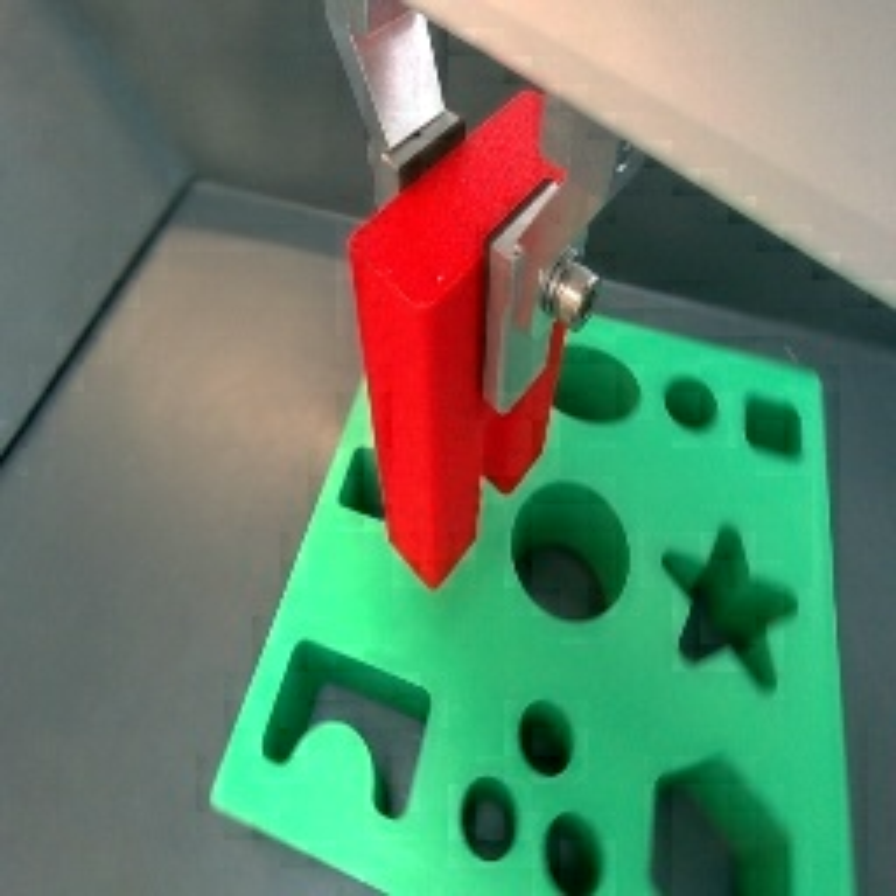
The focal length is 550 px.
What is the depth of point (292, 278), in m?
0.40
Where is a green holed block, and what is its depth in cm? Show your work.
Pixel: (649, 617)
Opposite edges: (281, 609), (834, 609)
Size in pixels = 834 - 281 = 553 px
Actual size: about 23.8 cm
Depth = focal length * actual size / size in pixels = 550 * 23.8 / 553 = 23.7 cm
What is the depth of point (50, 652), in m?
0.29
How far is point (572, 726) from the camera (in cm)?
21.5
